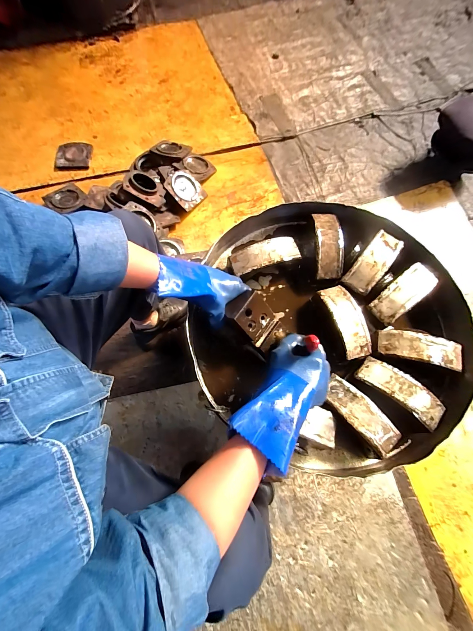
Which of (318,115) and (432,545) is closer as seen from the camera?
(432,545)

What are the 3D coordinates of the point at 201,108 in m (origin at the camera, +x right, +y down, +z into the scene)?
(-0.196, -1.067, 1.418)

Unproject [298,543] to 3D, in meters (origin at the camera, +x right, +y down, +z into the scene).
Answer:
(0.170, 0.647, 0.676)

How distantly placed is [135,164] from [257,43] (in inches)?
49.48

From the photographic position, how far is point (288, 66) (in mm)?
1604

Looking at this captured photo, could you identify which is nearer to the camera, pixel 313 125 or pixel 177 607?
pixel 177 607

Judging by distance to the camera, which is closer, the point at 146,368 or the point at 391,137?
the point at 146,368

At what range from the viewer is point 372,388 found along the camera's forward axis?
0.501m

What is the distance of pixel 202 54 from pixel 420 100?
1.261 m

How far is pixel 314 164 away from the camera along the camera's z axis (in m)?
1.283

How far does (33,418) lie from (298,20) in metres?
2.713

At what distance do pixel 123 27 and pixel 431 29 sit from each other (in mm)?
1962

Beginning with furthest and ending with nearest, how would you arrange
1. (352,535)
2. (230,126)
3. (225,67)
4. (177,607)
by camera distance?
(225,67)
(230,126)
(352,535)
(177,607)

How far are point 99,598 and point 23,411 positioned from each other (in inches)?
6.02

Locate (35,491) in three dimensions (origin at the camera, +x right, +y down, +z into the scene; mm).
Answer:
(-154, 136, 173)

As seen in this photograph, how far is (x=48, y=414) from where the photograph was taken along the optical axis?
22.1 cm

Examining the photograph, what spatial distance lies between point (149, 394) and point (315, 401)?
0.609 meters

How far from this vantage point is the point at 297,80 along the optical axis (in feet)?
5.077

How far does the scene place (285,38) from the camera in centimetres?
176.5

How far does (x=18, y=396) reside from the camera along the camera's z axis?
0.207m

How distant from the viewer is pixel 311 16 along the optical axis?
1.916 m

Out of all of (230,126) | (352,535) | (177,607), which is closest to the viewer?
(177,607)

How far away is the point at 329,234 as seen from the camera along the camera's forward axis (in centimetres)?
60.3
